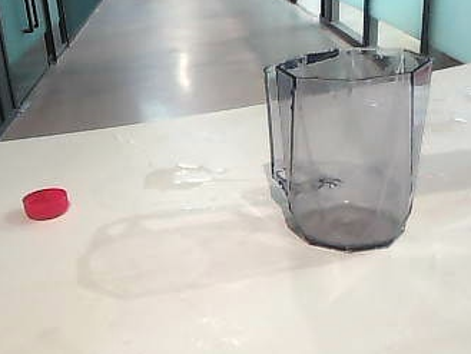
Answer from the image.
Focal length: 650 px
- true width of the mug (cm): 8.5
